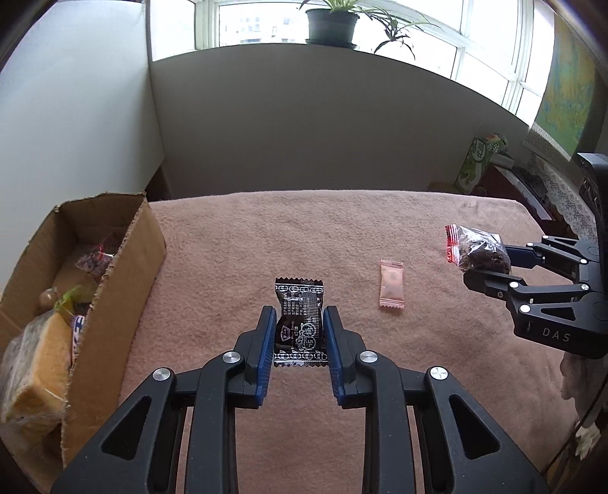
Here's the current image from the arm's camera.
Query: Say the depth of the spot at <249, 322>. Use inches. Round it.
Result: 6 inches
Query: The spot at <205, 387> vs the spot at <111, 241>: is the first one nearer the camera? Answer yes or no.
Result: yes
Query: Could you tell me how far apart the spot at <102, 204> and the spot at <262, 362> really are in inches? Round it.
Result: 9 inches
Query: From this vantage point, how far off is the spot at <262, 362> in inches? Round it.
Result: 3 inches
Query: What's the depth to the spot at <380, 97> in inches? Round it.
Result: 22 inches
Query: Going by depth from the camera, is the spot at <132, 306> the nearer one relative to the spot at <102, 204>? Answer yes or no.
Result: yes
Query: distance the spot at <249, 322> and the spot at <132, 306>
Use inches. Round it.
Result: 4 inches
